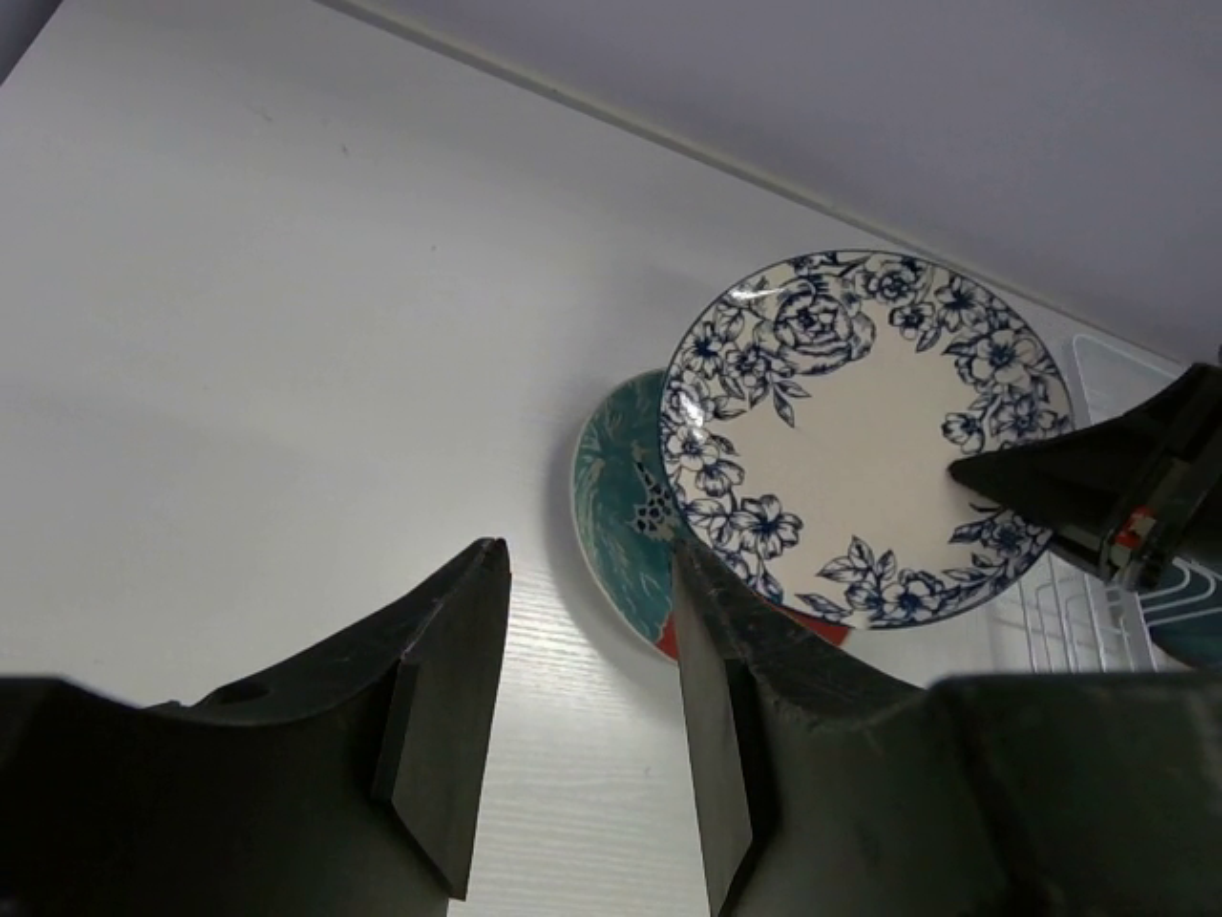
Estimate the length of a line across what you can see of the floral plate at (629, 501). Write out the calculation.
Physical span ≈ 14.0 cm
Opposite edges: (612, 393), (642, 636)
Span in the image = √((642 - 612)² + (636 - 393)²) = 245 px
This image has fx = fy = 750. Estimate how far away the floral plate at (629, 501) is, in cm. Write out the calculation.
Distance = focal length · physical span / span in the image = 750 · 14.0 / 245 = 42.9 cm
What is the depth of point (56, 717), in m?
0.035
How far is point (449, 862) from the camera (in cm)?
9.8
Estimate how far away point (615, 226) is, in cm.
56.0
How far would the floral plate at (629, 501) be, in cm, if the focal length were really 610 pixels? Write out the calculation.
Distance = focal length · physical span / span in the image = 610 · 14.0 / 245 = 34.9 cm
